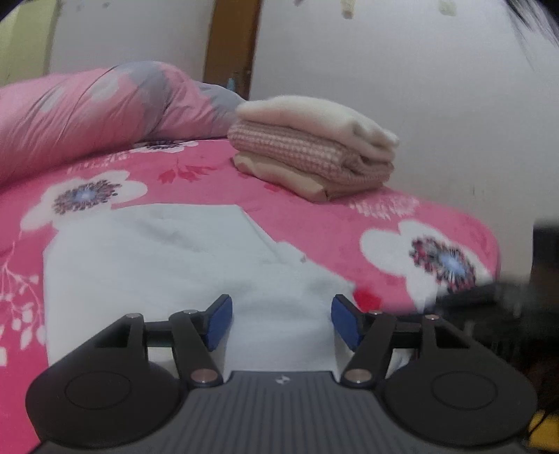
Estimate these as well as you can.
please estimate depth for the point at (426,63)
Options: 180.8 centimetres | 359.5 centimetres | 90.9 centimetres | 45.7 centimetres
90.9 centimetres

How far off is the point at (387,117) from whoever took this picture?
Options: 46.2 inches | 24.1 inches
46.2 inches

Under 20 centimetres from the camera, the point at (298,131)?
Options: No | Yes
No

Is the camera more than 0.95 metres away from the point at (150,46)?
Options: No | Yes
Yes

